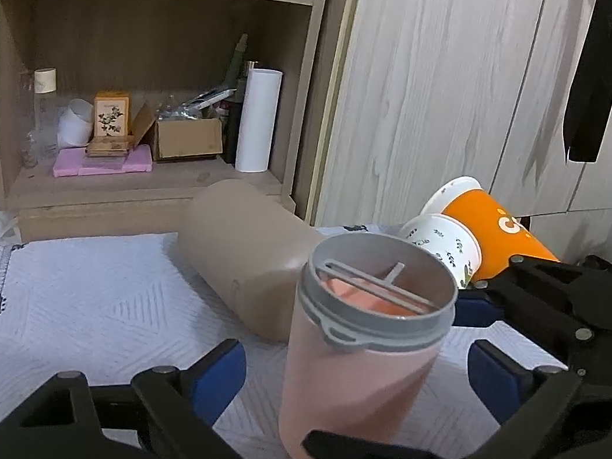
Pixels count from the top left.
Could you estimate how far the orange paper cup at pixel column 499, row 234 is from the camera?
approx. 365 millimetres
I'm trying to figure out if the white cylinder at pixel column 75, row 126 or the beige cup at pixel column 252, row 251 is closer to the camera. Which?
the beige cup
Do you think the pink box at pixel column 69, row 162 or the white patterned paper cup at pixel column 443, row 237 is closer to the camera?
the white patterned paper cup
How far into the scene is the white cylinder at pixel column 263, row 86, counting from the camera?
approx. 673 millimetres
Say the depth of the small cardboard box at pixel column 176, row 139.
approx. 693 millimetres
